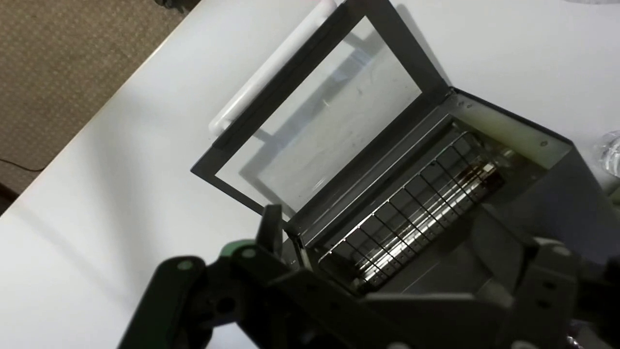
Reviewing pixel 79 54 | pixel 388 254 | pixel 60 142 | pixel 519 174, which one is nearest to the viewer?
pixel 519 174

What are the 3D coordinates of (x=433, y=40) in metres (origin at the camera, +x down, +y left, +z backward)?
(-0.167, -0.149, -0.436)

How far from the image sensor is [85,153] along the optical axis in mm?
444

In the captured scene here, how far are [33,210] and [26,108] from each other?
2.979ft

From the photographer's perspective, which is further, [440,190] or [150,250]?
[150,250]

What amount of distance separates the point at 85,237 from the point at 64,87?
0.870 m

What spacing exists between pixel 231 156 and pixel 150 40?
878mm

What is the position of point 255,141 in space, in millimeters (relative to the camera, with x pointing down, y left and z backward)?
(-45, 73, -461)

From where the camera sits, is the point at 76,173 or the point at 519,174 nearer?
the point at 519,174

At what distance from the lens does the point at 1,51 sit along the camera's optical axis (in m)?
1.070

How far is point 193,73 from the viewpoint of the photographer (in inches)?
16.54

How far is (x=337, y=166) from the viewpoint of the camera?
48.8 centimetres

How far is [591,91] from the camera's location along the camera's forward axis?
0.489m

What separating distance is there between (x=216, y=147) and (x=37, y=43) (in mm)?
1042

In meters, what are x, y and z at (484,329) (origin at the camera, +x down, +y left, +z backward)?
(0.037, -0.041, -0.085)

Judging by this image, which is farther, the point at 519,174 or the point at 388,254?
the point at 388,254

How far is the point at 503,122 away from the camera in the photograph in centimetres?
35.6

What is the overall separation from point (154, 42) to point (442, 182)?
1.024 m

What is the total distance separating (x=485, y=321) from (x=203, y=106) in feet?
1.343

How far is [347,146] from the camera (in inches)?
18.79

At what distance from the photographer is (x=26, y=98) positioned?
1.127 meters

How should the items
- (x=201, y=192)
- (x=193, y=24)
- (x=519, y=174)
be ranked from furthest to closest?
(x=201, y=192) → (x=193, y=24) → (x=519, y=174)

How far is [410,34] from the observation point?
39.1 centimetres
